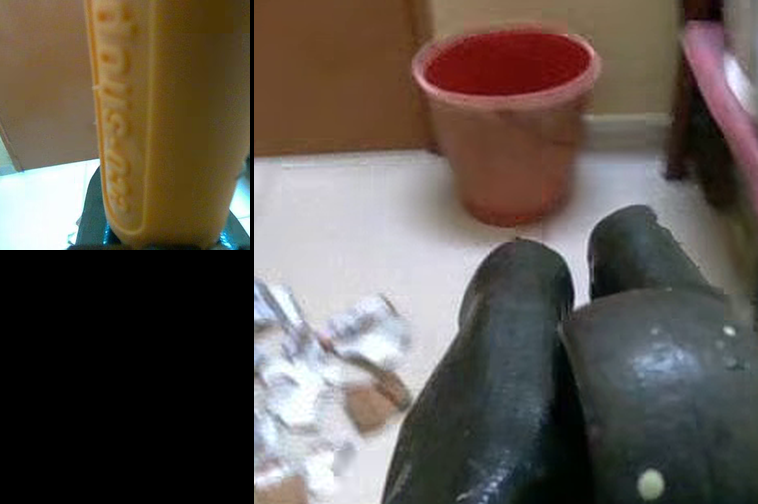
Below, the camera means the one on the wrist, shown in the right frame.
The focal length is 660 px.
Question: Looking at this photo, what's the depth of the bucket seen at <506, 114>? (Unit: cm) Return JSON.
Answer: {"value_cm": 102}

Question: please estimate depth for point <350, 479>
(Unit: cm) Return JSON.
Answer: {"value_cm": 88}

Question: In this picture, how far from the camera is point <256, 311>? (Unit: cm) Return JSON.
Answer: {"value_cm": 107}

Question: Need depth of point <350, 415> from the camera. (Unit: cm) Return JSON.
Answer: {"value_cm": 95}

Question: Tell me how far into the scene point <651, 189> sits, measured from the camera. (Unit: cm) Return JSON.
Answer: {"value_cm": 127}

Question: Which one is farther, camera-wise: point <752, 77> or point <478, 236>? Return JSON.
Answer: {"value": "point <478, 236>"}

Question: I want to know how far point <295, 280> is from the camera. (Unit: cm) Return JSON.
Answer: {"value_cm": 115}

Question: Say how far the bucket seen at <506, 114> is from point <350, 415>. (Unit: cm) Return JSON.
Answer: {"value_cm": 49}

